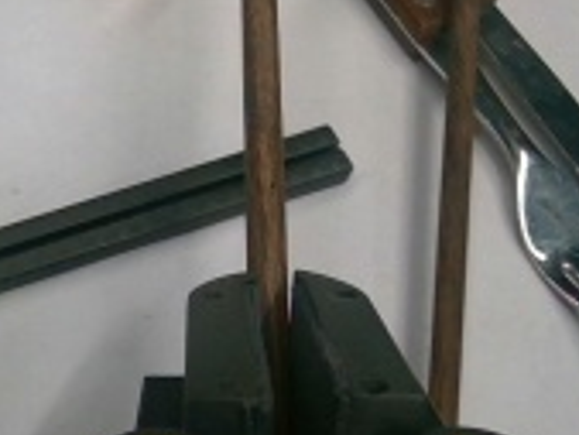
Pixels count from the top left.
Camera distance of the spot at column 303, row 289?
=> 0.10m
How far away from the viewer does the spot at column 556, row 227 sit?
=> 0.17m
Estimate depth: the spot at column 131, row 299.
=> 0.14m
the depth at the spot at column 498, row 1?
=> 0.22m
